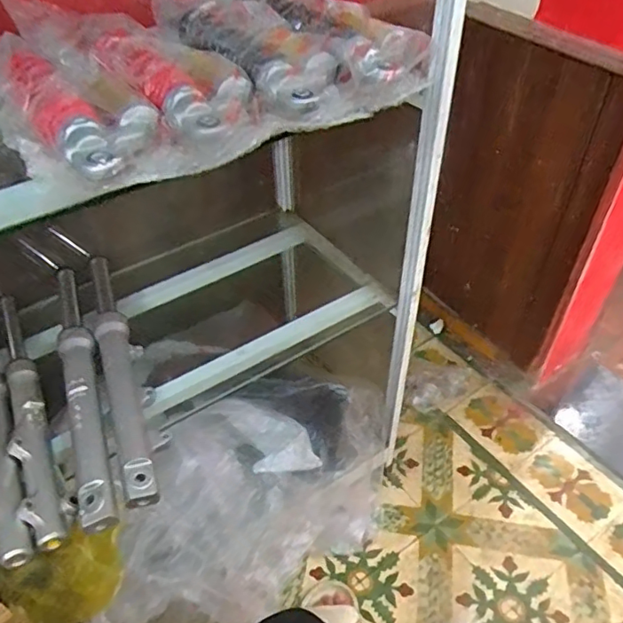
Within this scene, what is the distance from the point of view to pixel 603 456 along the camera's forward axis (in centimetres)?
129.2

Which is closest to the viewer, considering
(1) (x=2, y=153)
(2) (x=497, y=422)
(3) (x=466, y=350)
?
(1) (x=2, y=153)

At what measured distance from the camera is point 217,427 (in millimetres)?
1047

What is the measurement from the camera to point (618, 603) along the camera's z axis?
3.351ft

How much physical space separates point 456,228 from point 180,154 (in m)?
0.883

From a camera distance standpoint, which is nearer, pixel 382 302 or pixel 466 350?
pixel 382 302

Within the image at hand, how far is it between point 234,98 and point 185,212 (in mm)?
488

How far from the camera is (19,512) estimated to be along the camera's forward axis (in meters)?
0.614

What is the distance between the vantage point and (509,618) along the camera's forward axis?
1008mm

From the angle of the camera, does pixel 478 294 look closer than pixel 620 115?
No

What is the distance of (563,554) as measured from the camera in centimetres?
109.5

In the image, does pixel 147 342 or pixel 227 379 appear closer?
pixel 227 379

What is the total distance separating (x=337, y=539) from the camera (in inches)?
42.20

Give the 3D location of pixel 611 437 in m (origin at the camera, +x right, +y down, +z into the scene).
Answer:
(0.700, 0.294, 1.309)

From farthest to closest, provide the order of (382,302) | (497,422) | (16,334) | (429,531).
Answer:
(497,422), (429,531), (382,302), (16,334)

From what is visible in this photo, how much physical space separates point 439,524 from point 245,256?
0.676 meters

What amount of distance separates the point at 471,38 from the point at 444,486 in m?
0.885

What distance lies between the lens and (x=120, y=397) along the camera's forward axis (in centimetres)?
76.1

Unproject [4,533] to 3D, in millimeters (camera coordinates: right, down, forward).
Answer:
(-342, 248, 605)

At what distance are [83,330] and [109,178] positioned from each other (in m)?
0.418

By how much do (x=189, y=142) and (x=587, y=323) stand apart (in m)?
1.111

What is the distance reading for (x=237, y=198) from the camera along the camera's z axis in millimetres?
1060

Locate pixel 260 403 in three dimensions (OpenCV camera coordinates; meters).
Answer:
(-0.093, 0.169, 1.016)
